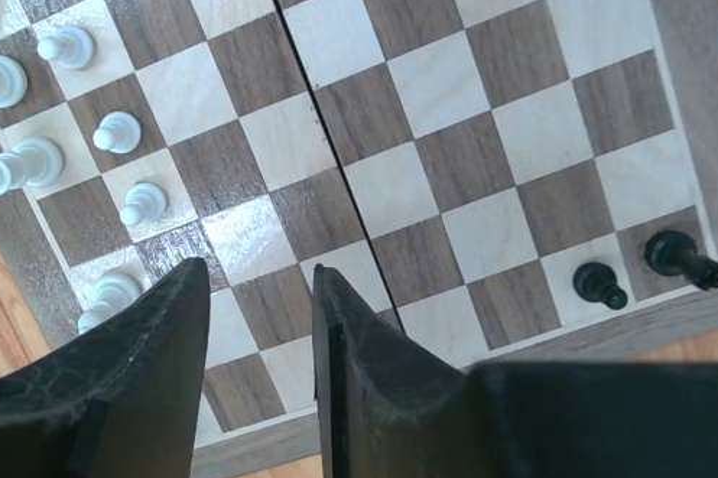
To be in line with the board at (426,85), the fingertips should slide 5.8 cm right.
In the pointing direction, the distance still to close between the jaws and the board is 9.6 cm.
